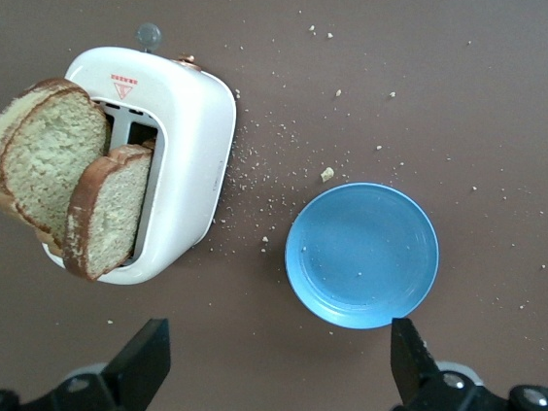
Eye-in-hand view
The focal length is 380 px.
The width across the blue plate at pixel [361, 250] works out to 7.7 inches.
Comparing how far the blue plate at pixel [361, 250] and the slice at pixel [109, 194] are from the camera, the nearer is the slice.
The photo places the toaster at pixel [152, 96] at a depth of 12.9 inches.
In the real scene, the blue plate at pixel [361, 250] and the slice at pixel [109, 194] are separated by 12.6 inches, point to point.
